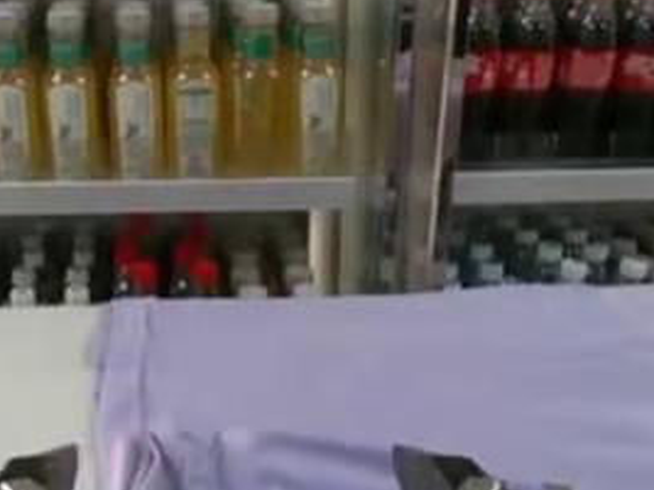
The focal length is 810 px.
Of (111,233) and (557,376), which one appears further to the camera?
(111,233)

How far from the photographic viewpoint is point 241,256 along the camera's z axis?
1124 millimetres

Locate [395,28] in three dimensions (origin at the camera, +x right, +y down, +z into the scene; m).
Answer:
(0.066, -0.222, 0.860)

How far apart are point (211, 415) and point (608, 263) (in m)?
0.970

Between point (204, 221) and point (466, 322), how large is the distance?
744 millimetres

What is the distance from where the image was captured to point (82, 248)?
109.0 centimetres

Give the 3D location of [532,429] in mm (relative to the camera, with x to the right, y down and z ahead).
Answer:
(82, 76, 348)

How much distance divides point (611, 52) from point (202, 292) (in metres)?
0.563

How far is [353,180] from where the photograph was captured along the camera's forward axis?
3.167ft

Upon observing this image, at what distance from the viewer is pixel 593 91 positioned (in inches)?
40.88

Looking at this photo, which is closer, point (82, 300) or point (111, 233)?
point (82, 300)

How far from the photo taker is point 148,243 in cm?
106.4

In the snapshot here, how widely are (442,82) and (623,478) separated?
595 millimetres

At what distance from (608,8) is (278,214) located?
49.9 cm

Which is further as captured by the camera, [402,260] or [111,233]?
[111,233]

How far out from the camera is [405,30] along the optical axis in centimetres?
85.0

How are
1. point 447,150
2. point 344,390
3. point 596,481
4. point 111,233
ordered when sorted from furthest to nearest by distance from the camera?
point 111,233 → point 447,150 → point 344,390 → point 596,481

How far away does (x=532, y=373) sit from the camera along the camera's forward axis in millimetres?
393

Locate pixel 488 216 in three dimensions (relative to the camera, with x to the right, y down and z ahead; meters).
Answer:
(0.236, -0.041, 1.280)

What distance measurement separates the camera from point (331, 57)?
37.37 inches

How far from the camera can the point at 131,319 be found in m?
0.410

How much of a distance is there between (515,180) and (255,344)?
676 millimetres

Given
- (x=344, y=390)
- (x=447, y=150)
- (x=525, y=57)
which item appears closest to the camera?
(x=344, y=390)
